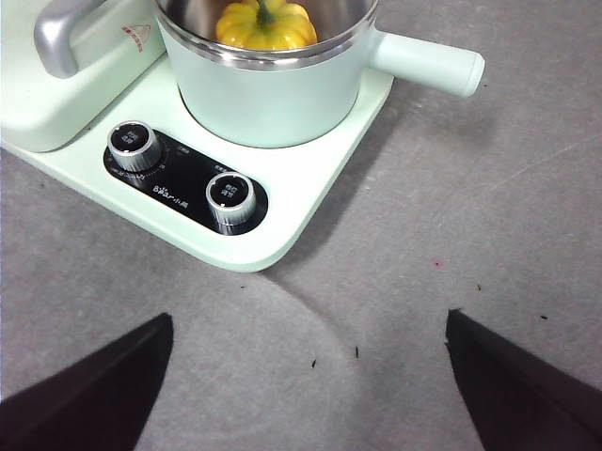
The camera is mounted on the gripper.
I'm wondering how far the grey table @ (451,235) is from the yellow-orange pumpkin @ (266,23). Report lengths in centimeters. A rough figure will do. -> 23 centimeters
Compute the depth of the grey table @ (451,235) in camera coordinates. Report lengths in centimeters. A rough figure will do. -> 37 centimeters
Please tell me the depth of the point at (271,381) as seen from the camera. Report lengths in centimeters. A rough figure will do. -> 31 centimeters
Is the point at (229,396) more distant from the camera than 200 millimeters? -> yes
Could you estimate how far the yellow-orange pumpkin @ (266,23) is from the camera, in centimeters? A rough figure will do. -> 32 centimeters
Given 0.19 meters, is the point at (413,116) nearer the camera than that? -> no
